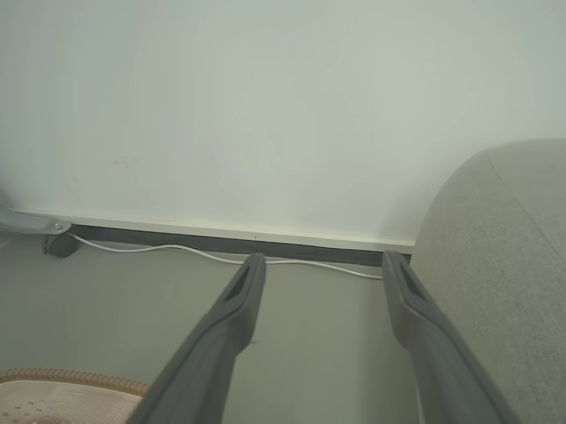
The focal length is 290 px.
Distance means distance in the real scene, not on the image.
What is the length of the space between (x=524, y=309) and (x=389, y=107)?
0.359m

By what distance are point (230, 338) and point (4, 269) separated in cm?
88.9

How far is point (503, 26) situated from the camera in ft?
1.127

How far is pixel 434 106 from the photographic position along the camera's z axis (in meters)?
0.418

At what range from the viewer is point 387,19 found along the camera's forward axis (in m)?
0.376

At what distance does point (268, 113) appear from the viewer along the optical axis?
0.489 metres

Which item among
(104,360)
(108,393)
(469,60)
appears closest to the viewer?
(108,393)

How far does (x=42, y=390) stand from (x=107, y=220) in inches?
18.06

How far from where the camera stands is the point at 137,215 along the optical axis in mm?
703

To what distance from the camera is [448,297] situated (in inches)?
9.39

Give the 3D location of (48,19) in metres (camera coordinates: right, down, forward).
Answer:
(-0.357, -0.294, 0.487)

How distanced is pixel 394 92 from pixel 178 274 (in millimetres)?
543

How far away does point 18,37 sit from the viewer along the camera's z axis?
0.515 metres

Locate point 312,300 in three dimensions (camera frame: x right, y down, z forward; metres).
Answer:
(0.055, 0.173, 0.553)

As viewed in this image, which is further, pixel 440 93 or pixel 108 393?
pixel 440 93

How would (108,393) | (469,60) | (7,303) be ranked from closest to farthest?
(108,393)
(469,60)
(7,303)

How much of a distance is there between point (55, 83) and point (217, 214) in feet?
1.148

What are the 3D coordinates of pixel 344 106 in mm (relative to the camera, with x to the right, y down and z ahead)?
(94, -163, 452)

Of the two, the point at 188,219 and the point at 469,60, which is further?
the point at 188,219

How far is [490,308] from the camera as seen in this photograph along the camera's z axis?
0.176 meters

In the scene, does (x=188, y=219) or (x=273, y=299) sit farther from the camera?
(x=188, y=219)

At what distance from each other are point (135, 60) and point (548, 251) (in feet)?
1.887

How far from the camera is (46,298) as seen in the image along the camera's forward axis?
61.7cm
